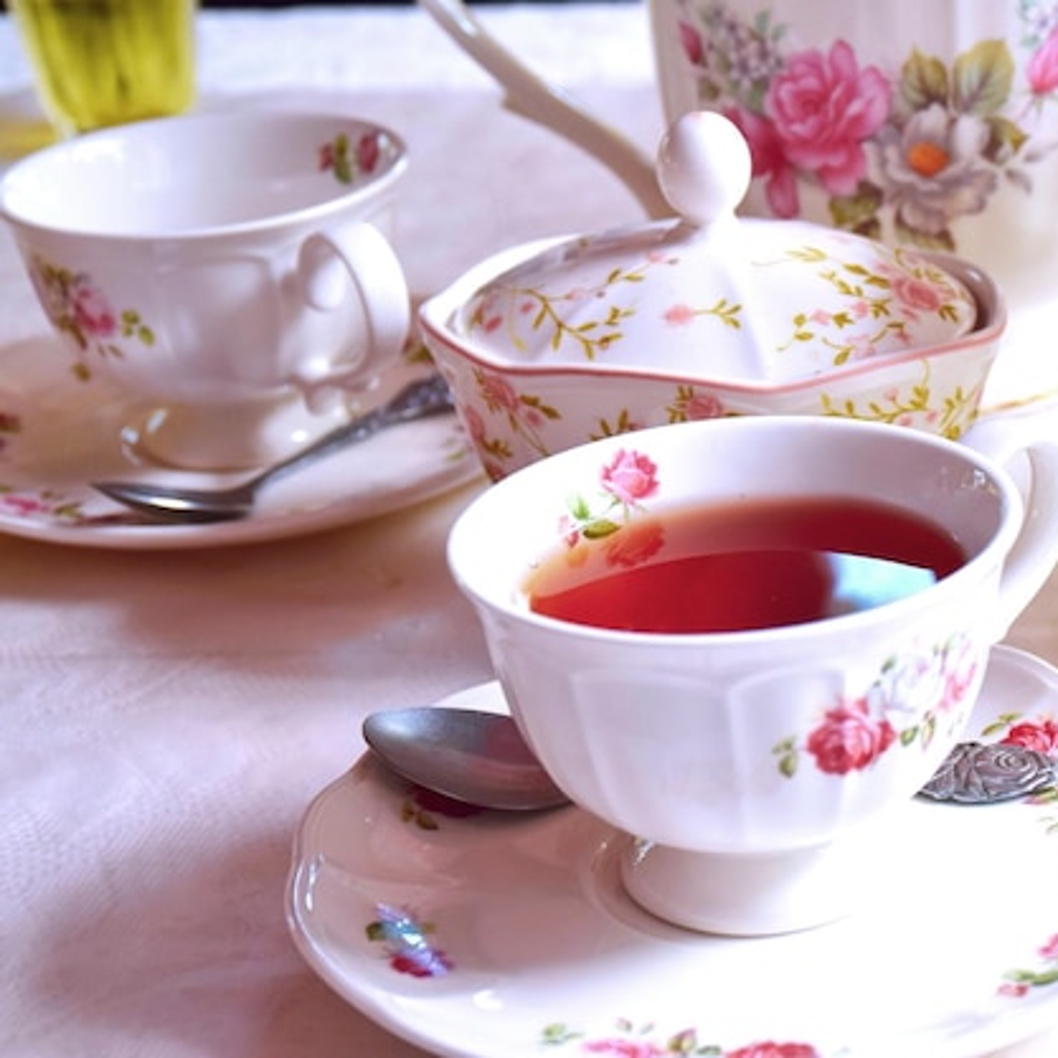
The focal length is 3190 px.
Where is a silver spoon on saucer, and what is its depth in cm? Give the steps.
Pixel: (249, 490)
Edge pixels: (133, 508), (450, 394)
Span in pixels = √((450 − 133)² + (508 − 394)²) = 337 px
Actual span ≈ 7.3 cm
Depth = focal length × actual span ÷ span in pixels = 3190 × 7.3 ÷ 337 = 69.1 cm
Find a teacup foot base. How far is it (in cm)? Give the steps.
Pixel: (749, 886)
Edge pixels: (625, 889), (879, 876)
Span in pixels = √((879 − 625)² + (889 − 876)²) = 254 px
Actual span ≈ 4.1 cm
Depth = focal length × actual span ÷ span in pixels = 3190 × 4.1 ÷ 254 = 51.5 cm
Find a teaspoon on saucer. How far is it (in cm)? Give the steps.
Pixel: (526, 782)
Edge pixels: (374, 752), (1054, 777)
Span in pixels = √((1054 − 374)² + (777 − 752)²) = 680 px
Actual span ≈ 11.7 cm
Depth = focal length × actual span ÷ span in pixels = 3190 × 11.7 ÷ 680 = 54.9 cm
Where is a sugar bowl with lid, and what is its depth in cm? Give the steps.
Pixel: (709, 320)
Edge pixels: (424, 336), (1003, 310)
Span in pixels = √((1003 − 424)² + (336 − 310)²) = 580 px
Actual span ≈ 11.0 cm
Depth = focal length × actual span ÷ span in pixels = 3190 × 11.0 ÷ 580 = 60.5 cm
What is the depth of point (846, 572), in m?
0.53
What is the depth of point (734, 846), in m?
0.51
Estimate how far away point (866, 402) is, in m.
0.60
